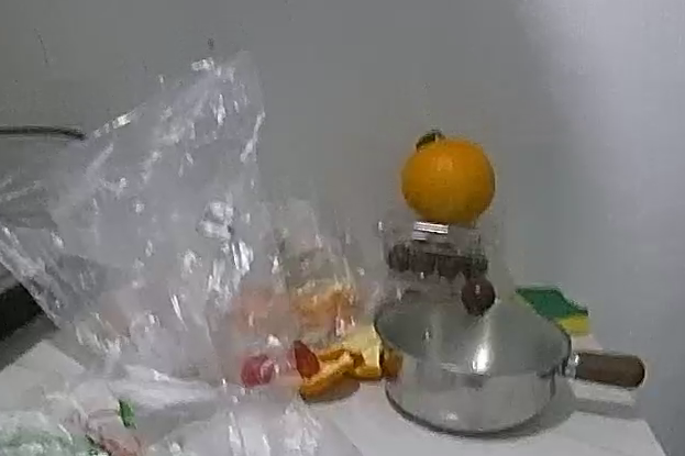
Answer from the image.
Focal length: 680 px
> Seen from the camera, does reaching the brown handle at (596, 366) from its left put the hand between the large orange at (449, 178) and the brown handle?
Yes.
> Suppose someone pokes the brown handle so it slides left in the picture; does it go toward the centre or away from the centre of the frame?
Toward the centre.
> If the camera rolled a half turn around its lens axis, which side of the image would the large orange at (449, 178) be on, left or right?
Left.
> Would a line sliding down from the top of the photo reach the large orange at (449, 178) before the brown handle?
Yes.
